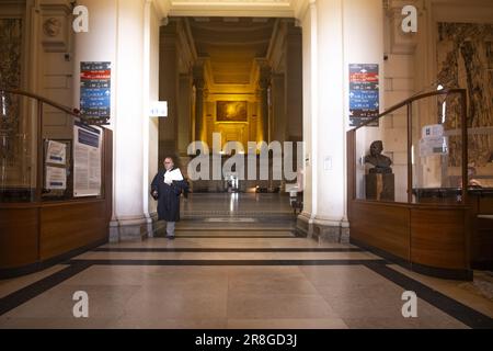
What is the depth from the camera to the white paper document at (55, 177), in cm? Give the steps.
Edges: (55, 166), (55, 189)
Actual size across the line of sight ≈ 29.0 cm
Size in the image = 189 - 166 = 23 px
Focal length ≈ 420 px
Distance = focal length · actual size / size in the image = 420 · 29.0 / 23 = 529.6 cm
